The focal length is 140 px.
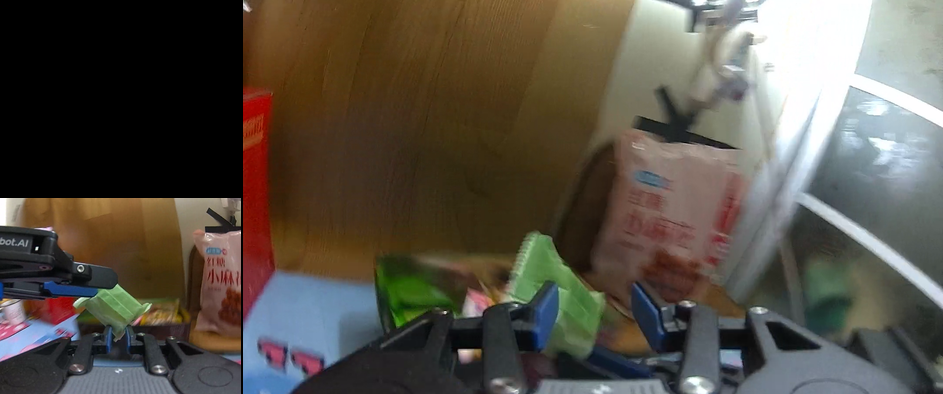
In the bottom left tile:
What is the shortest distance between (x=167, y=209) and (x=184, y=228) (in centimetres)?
6.2

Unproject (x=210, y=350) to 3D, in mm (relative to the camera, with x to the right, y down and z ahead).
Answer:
(174, 105, 210)

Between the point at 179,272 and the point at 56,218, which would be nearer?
the point at 179,272

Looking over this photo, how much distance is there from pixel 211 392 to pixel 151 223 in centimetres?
34.7

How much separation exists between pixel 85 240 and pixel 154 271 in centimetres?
23.1

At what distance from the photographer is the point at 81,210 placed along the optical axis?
36.6 cm

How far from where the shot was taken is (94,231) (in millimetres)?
372

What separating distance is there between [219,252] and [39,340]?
1.590 feet

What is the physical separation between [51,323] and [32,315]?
0.137 metres

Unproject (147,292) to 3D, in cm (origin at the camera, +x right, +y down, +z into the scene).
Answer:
(7.7, -1.0, 38.6)

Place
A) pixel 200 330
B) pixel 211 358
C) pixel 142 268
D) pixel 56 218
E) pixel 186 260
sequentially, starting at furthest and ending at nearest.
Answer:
pixel 56 218 → pixel 142 268 → pixel 186 260 → pixel 200 330 → pixel 211 358

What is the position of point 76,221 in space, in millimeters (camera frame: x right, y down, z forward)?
(-142, -241, 386)

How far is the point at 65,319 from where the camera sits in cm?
43.9

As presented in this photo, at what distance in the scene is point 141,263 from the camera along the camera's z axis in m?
0.357

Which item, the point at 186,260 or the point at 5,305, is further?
the point at 5,305

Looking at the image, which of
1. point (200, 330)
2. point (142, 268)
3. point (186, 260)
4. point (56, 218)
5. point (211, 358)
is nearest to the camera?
point (211, 358)

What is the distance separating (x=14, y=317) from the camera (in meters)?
0.397

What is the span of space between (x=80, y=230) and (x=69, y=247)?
7.4 centimetres

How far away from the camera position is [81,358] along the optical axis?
0.211ft

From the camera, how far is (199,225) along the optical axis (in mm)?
280

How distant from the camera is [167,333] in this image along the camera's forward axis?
0.200 metres

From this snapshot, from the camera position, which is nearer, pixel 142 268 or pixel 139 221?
pixel 139 221

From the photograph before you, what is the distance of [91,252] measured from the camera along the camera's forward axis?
40.2 cm
